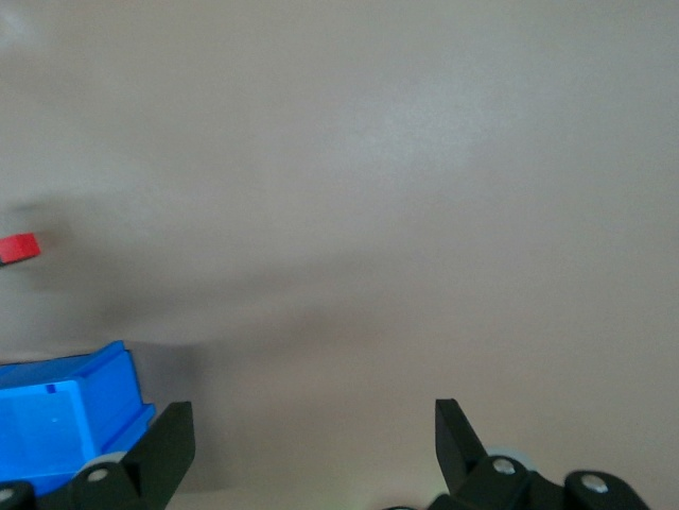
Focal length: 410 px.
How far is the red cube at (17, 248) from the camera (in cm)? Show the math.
True size ≈ 4.0 cm
Endpoints: (14, 235), (21, 261)
Size in pixels = √((21 − 14)² + (261 − 235)²) = 27 px
Depth = focal length × true size / size in pixels = 410 × 4.0 / 27 = 60.7 cm
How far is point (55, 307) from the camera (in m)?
0.673
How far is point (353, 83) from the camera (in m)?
0.584
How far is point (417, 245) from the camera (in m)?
0.618
